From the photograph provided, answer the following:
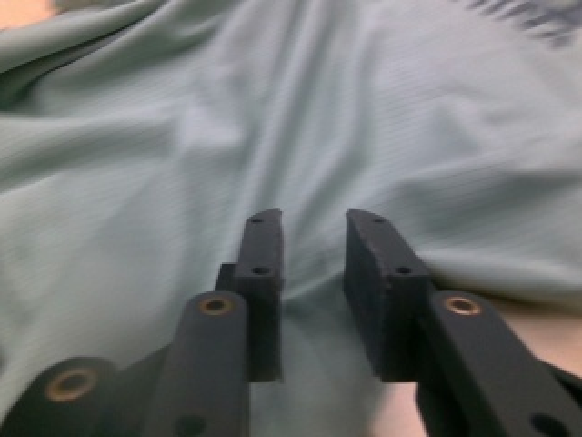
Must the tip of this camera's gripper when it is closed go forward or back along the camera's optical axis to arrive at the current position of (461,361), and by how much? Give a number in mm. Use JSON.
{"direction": "back", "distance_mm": 53}

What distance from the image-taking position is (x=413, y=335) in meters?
0.08

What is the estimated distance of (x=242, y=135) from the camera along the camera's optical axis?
17.8 centimetres

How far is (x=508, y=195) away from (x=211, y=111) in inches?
5.14

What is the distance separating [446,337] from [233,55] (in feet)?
0.59

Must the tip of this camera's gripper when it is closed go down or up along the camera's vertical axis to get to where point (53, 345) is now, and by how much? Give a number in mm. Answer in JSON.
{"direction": "down", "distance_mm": 29}

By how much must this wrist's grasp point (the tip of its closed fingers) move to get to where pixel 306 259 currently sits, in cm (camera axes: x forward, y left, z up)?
(2.9, 0.0, -0.8)

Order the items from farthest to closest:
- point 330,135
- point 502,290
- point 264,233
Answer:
point 330,135 > point 502,290 > point 264,233

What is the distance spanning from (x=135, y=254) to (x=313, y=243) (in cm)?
6.5

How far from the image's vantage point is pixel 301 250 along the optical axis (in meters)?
0.14

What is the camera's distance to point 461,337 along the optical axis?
0.06 m

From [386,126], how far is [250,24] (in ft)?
0.30

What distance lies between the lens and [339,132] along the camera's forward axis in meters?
0.18

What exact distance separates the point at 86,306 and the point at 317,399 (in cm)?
7.4

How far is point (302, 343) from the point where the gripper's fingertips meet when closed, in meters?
0.03

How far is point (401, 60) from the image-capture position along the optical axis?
0.20m

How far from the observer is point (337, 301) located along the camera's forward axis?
127mm

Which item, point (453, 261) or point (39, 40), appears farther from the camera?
point (39, 40)

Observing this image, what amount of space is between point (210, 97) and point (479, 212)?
5.10 inches

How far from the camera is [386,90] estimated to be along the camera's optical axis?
193 millimetres

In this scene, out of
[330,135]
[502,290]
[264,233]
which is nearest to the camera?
[264,233]

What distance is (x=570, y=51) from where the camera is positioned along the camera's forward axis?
0.20 m

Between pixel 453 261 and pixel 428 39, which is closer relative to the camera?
pixel 453 261

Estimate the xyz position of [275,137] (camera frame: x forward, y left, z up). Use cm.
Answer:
(17.5, 0.7, 3.6)

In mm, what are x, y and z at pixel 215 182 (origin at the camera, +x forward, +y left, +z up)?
(167, 32, 15)

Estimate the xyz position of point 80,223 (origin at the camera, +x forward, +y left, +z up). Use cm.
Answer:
(14.9, 8.1, -0.2)
